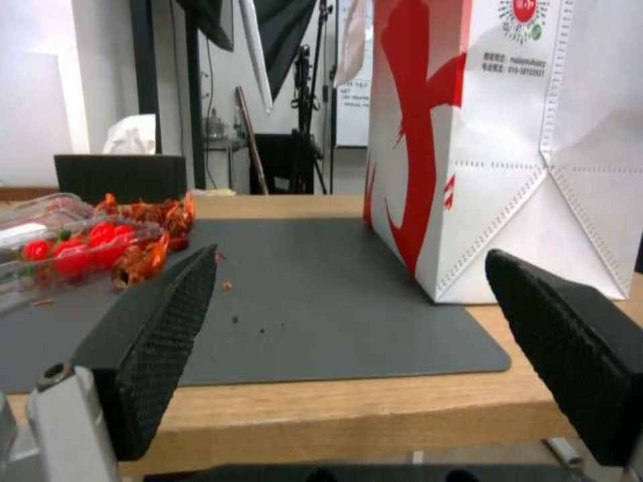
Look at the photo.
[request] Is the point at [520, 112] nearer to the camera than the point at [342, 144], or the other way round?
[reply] point at [520, 112]
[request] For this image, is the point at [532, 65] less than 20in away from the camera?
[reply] Yes.
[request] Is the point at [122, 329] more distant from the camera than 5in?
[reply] No.
